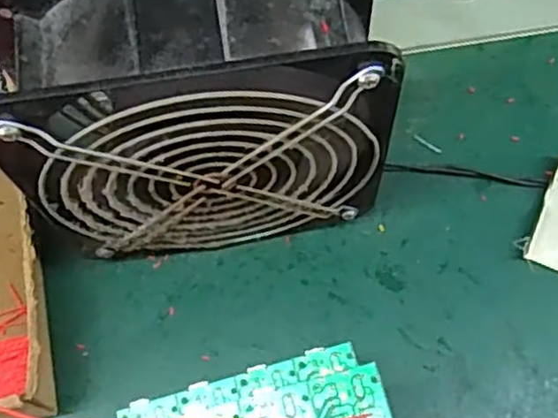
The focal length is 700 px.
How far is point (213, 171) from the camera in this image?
288 millimetres

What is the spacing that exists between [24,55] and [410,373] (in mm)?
222

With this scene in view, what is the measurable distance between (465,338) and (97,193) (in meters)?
0.188

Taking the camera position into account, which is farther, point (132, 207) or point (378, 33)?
point (378, 33)

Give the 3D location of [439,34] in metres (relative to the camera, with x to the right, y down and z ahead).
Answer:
(0.093, -0.102, 0.412)

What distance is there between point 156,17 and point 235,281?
0.158 m

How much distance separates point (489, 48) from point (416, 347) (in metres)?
0.184

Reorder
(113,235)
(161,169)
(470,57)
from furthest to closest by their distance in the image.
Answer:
(470,57)
(113,235)
(161,169)

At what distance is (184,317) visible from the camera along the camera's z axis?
35.4cm

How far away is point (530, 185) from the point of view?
1.226 feet

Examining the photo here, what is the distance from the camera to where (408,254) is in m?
0.363

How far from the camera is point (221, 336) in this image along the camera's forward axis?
0.350 m

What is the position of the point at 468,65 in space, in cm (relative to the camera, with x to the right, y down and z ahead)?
(10.9, -8.2, 40.6)

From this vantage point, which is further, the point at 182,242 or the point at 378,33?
the point at 378,33

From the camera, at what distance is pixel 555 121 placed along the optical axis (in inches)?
15.49

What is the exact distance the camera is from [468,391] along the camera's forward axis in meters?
0.335

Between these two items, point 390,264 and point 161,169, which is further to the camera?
point 390,264

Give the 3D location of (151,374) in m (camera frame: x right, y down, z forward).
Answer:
(-0.062, 0.081, 0.344)

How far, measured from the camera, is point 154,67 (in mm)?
232

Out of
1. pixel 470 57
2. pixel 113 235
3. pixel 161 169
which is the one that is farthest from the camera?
pixel 470 57

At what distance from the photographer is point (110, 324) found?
0.354 metres

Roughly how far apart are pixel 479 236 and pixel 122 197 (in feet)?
0.605

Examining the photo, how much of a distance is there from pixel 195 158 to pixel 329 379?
0.327 feet
